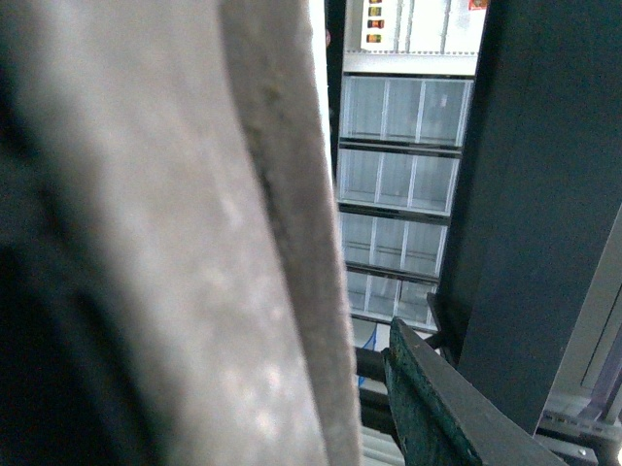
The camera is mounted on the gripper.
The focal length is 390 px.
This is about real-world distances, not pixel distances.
### Q: distance between the point at (452,404) and the point at (469,390)? Reply in plain English.
It comes to 0.2 inches.

### Estimate how far the point at (417,410) lies from the point at (150,297) in the physical scene. Reply in plain English.
Somewhere around 2.2 inches.

### The point at (452,404): more than 1 inch from the lens or not?
Yes

### Q: distance between the point at (32,296) and the point at (449,376)? Reply in plain English.
About 2.9 inches apart.

### Tell me how far into the scene the point at (457,381) sits, measured from the camera. Reply in plain English.
That's 2.9 inches.

